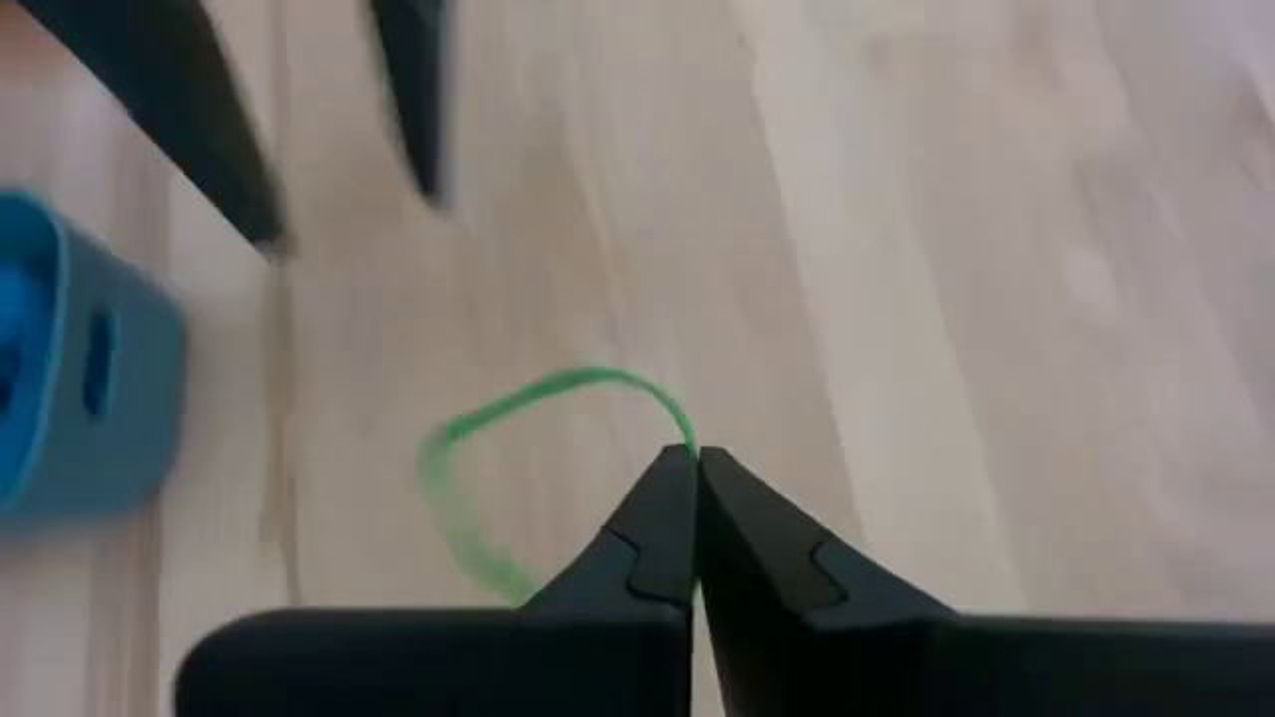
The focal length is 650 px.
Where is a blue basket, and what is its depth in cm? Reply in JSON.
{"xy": [90, 319], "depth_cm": 18.9}
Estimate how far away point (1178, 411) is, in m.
0.215
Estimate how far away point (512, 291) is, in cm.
23.5
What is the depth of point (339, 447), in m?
0.224
